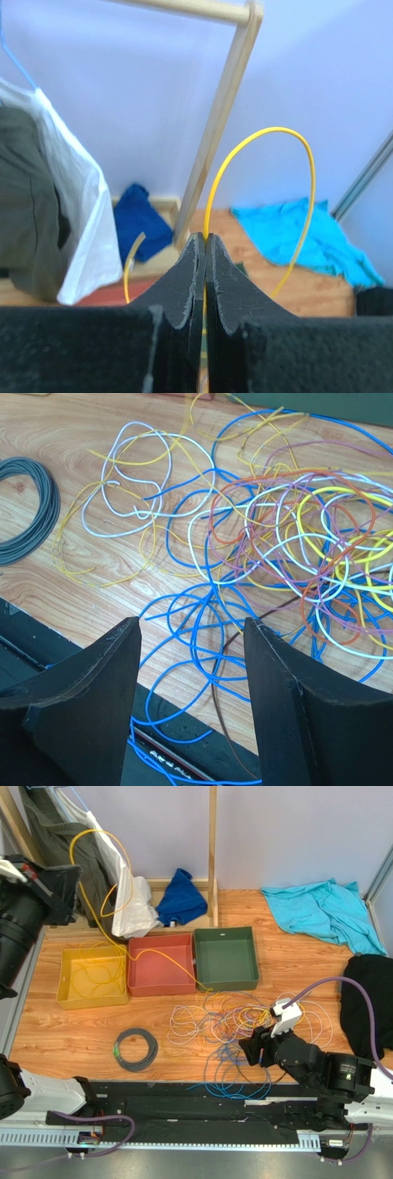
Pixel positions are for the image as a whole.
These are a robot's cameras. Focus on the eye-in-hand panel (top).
Question: What's the depth to the spot at (374,196)? Measure in mm. Just the number.
Answer: 1043

Question: Need to know the nearer one: the spot at (35,67) or the spot at (185,289).
Answer: spot at (185,289)

Question: In the actual world, the spot at (25,207) is how far from the spot at (374,196)? Measure in mm. Just the number.
Answer: 947

